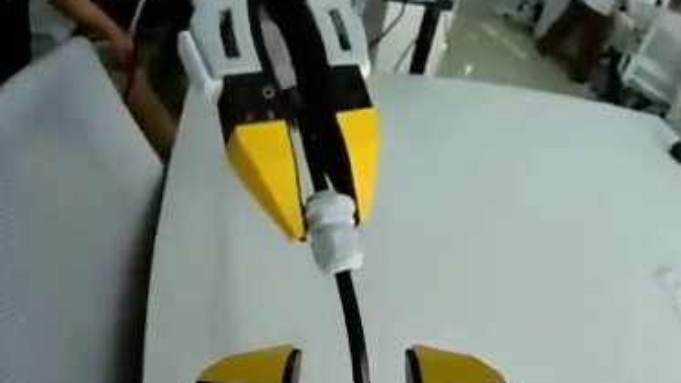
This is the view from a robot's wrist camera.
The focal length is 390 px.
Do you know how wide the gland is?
0.7 inches.
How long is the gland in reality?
1.2 inches.
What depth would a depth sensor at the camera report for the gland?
5.2 inches.
